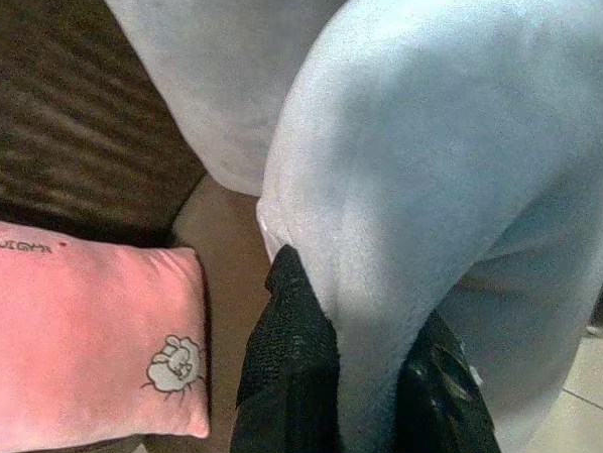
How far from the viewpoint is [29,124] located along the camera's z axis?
0.509 m

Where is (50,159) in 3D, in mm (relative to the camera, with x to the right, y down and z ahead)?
(-328, -87, 534)

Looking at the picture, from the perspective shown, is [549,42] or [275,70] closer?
[549,42]

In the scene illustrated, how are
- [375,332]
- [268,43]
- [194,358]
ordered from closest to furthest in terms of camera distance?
1. [375,332]
2. [268,43]
3. [194,358]

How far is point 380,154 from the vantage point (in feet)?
0.212

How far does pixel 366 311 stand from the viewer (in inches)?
2.43

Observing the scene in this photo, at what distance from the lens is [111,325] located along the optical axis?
1.609ft

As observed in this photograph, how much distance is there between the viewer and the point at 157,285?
21.68 inches

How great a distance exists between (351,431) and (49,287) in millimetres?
497

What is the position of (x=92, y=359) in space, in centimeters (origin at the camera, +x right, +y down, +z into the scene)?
(-23.7, 15.1, 46.7)

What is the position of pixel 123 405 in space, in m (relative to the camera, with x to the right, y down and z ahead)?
(-0.212, 0.213, 0.491)

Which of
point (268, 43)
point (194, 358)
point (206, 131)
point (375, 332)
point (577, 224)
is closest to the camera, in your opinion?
point (375, 332)

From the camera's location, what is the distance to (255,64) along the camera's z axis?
0.353 meters

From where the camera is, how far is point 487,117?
68 mm

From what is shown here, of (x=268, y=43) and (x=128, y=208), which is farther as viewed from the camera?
(x=128, y=208)

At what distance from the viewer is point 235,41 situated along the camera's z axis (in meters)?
0.338

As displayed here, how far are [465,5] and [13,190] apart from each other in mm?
604

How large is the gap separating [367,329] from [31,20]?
0.574 m

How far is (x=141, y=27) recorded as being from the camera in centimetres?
35.0

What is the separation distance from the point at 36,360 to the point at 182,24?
0.368m

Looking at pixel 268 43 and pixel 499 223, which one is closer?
pixel 499 223

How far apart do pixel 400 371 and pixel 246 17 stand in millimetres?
326

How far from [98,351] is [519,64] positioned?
1.689 feet
